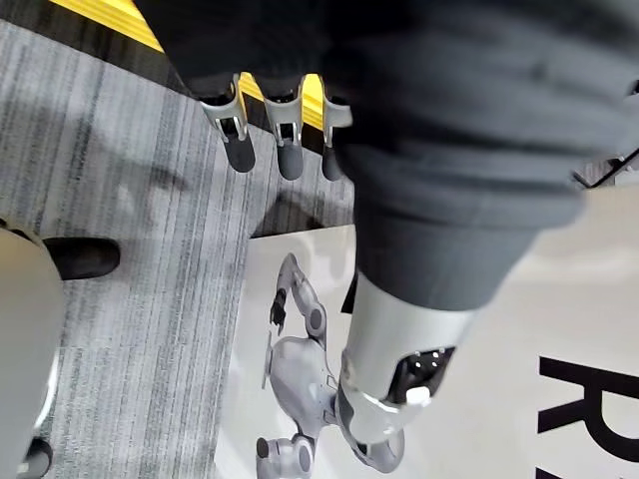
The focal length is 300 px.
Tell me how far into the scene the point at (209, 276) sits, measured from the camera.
60.8 cm

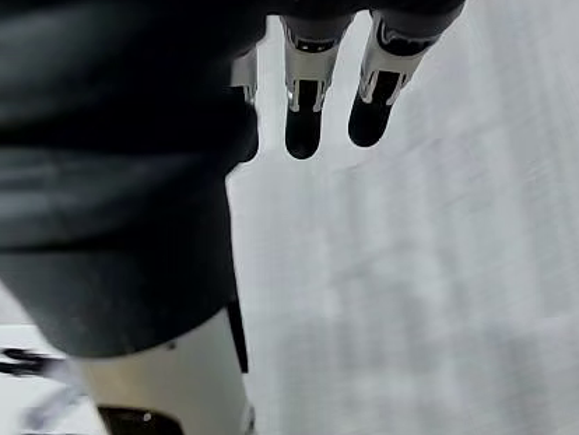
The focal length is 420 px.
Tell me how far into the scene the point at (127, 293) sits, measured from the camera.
5.9 cm

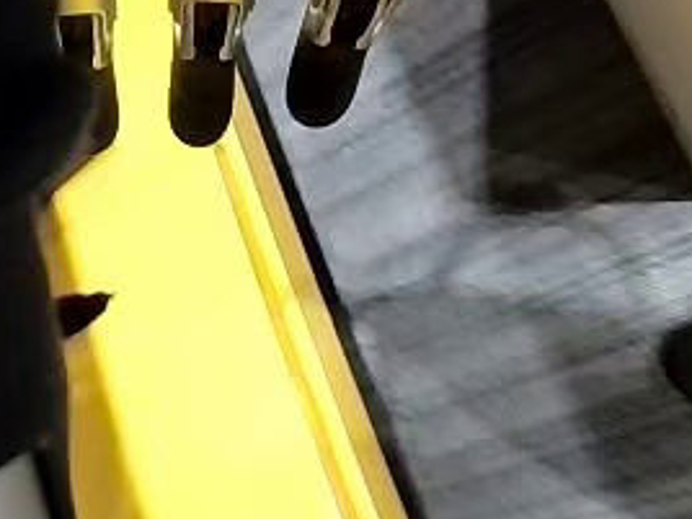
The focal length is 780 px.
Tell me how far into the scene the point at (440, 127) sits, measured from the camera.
63.4 cm

